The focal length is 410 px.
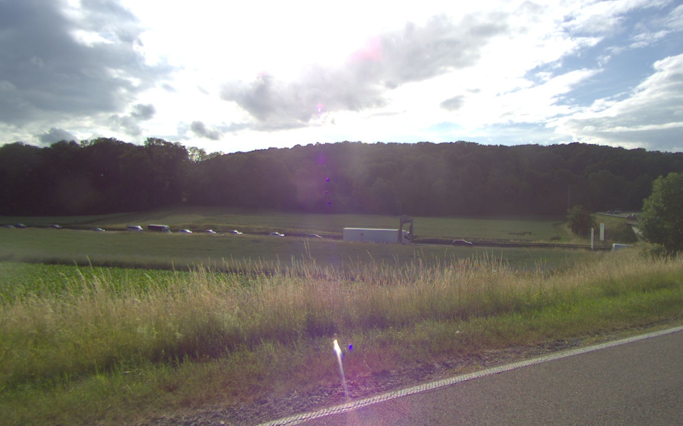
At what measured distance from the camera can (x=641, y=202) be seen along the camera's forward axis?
133 feet

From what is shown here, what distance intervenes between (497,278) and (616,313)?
6.49ft

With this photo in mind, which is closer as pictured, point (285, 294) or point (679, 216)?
point (285, 294)

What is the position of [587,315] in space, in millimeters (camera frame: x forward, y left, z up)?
(6612, -3957, -1595)

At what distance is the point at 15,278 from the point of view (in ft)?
69.8

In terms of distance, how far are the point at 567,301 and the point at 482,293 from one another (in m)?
1.84

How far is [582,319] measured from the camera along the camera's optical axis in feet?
21.0

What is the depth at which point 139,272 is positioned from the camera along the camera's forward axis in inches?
1043

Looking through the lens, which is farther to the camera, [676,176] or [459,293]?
[676,176]

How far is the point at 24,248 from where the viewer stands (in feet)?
124

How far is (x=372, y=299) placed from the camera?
21.8ft

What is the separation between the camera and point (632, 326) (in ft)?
20.7

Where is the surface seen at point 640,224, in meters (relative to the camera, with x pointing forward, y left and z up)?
(39.49, -28.54, -1.05)

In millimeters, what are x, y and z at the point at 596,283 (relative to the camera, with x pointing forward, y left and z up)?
(9914, -6139, -1634)

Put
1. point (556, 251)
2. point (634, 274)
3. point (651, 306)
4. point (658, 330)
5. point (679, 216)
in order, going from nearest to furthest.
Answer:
point (658, 330), point (651, 306), point (634, 274), point (679, 216), point (556, 251)

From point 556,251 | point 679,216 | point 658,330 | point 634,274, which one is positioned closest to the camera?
point 658,330

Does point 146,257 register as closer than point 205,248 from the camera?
Yes

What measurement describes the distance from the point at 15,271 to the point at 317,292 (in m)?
28.0

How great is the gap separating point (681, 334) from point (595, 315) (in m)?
1.10

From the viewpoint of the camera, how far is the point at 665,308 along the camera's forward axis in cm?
770

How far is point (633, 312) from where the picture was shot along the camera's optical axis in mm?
7217

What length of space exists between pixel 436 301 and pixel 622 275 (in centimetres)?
761

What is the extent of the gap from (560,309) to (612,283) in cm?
451
